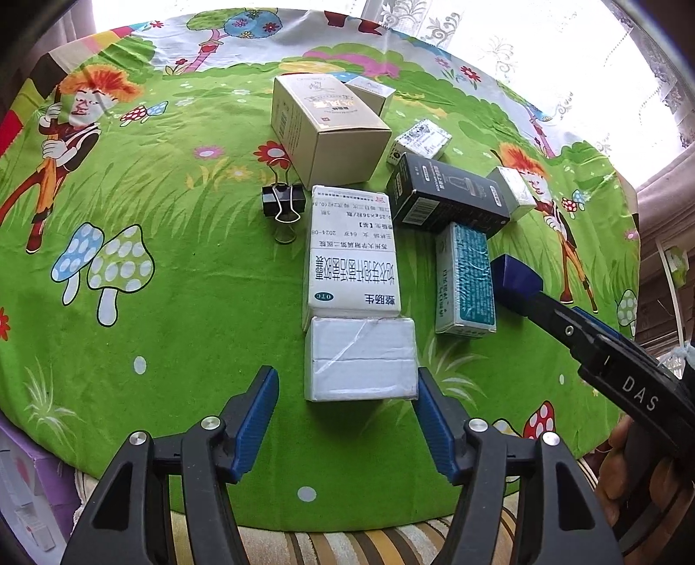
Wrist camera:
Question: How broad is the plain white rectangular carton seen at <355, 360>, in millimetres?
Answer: 32 mm

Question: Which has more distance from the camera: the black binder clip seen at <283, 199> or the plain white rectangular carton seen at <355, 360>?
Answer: the black binder clip

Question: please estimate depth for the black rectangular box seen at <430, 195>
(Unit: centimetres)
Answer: 14.6 cm

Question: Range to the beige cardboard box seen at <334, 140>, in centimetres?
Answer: 13.5 cm

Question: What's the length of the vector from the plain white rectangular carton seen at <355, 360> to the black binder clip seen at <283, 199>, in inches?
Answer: 3.9 in

